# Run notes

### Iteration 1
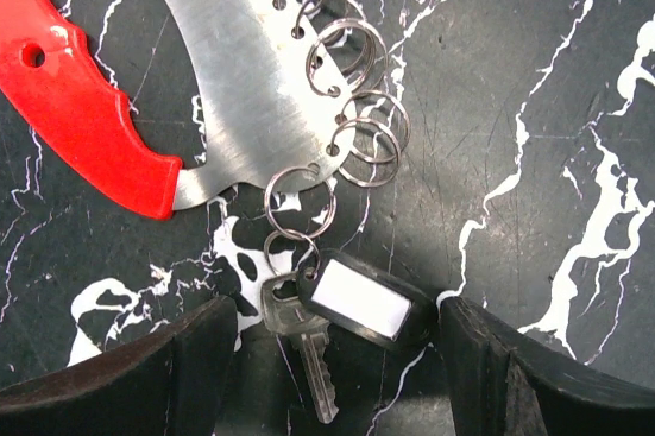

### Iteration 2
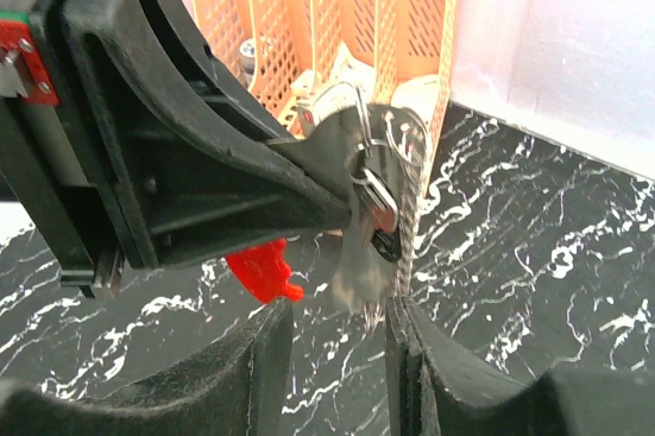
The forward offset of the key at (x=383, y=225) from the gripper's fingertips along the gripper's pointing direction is 4.2 cm.
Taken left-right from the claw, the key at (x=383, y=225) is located 1.7 cm right.
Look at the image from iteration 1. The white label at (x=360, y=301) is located 0.7 cm from the end effector's fingertips.
